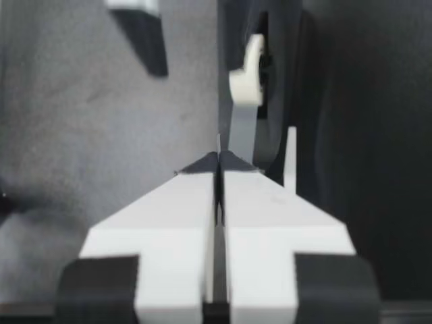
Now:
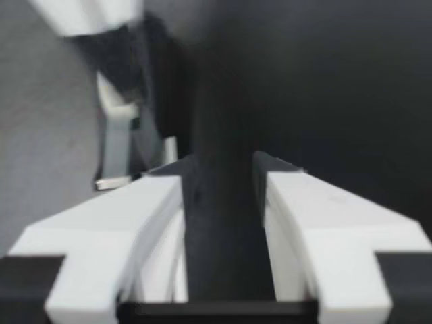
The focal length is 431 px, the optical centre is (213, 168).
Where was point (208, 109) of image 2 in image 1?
[341, 101]
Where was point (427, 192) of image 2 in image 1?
out of view
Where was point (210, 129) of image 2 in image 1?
[340, 125]
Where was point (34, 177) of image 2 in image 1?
[144, 148]
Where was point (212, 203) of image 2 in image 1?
[330, 208]
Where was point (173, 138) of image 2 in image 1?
[293, 129]
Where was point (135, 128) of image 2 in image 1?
[262, 117]
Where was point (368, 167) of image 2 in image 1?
out of view
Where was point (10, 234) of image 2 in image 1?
[116, 202]
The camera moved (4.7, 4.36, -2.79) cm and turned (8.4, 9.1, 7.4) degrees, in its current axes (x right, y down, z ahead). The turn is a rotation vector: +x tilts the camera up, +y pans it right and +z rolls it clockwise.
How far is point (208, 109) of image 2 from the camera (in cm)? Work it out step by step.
In image 1: (341, 101)
Lens distortion: small
Without the rotation = (341, 101) rotated by (-8.4, -9.1, -7.4) degrees = (263, 155)
Shift in x = 263 − 208 = 55 px
Pixels from centre = 263 − 213 = 50 px
Depth = (focal length × move right − pixels from centre × move ahead) / shift = (431 × 4.7 − 50 × (-2.79)) / 55 = (2025.7 − (-139.5)) / 55 = 2165.2 / 55 = 39.4 cm
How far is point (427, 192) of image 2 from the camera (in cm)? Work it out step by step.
In image 1: out of view, so can't triangulate
Estimated depth ≈ 34.2 cm
